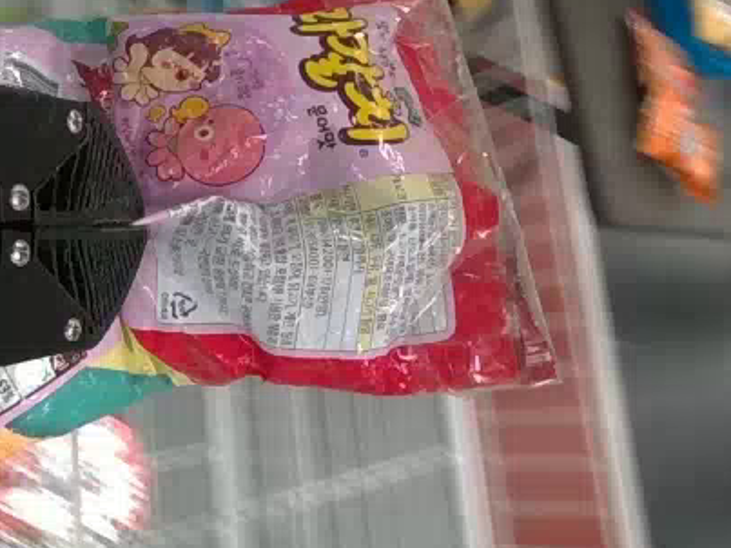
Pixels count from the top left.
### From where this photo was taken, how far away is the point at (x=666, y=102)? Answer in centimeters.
roughly 125.9 cm

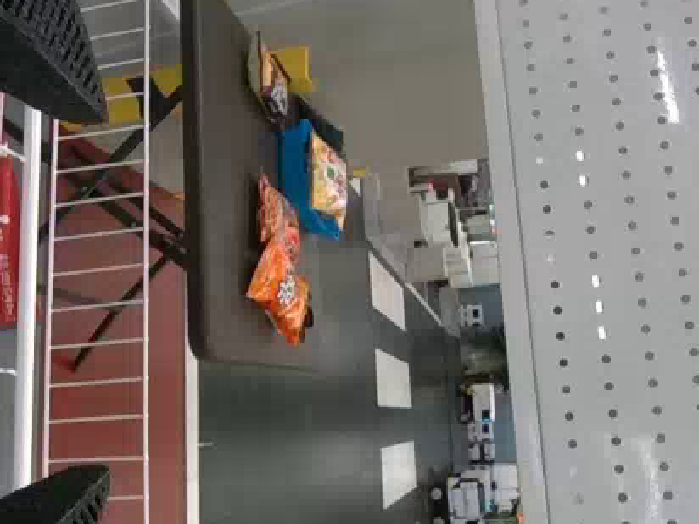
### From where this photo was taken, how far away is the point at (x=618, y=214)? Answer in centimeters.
roughly 40.6 cm

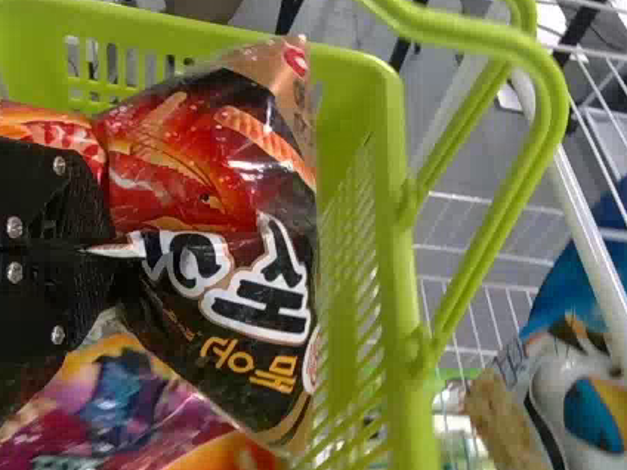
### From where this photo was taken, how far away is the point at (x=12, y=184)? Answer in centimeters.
roughly 12.7 cm

